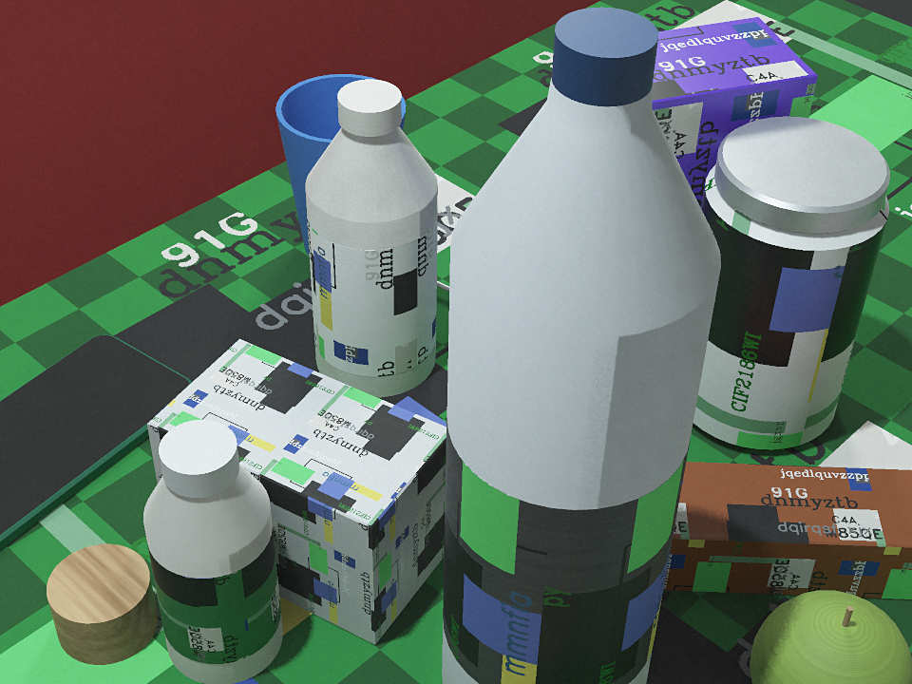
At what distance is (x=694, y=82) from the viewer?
2.191 feet

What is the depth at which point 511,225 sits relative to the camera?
43.0 centimetres

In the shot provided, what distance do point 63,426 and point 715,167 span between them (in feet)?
1.137

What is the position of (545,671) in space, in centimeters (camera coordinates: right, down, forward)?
(3.4, 12.5, 53.6)

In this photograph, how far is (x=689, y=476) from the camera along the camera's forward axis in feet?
2.140

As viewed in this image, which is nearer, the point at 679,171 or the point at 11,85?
the point at 679,171

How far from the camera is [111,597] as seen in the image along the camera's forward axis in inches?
23.75

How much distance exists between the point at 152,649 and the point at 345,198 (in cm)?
22.4

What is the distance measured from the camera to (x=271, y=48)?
1.161 meters

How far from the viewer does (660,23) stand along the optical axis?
105.8 centimetres

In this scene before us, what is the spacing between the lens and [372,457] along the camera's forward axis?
601 mm

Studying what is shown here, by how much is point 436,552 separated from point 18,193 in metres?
0.544

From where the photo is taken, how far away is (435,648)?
0.622m

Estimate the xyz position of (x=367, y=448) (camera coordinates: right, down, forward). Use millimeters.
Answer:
(-38, 46, 604)

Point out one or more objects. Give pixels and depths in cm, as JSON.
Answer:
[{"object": "bottle", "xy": [573, 376], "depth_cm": 43.7}]

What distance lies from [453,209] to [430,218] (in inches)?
7.26

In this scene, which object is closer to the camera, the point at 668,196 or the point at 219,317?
the point at 668,196

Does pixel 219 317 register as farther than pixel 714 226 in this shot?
Yes
